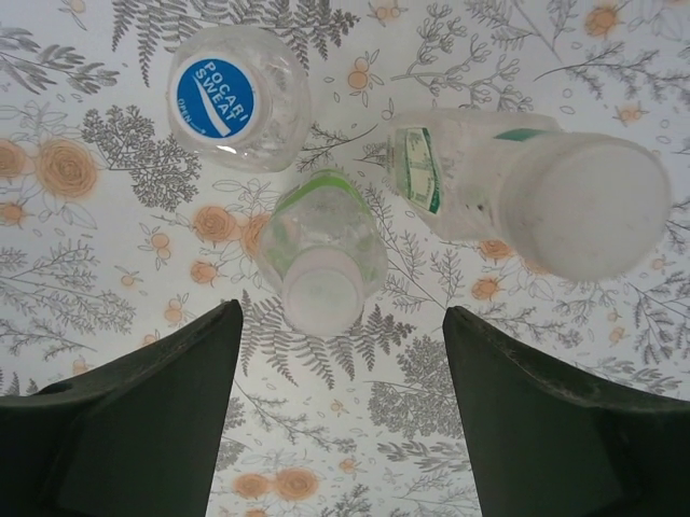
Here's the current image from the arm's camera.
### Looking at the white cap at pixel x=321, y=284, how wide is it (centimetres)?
3.1

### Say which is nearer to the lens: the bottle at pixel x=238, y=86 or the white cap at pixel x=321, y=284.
bottle

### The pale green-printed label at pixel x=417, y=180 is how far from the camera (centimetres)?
21.7

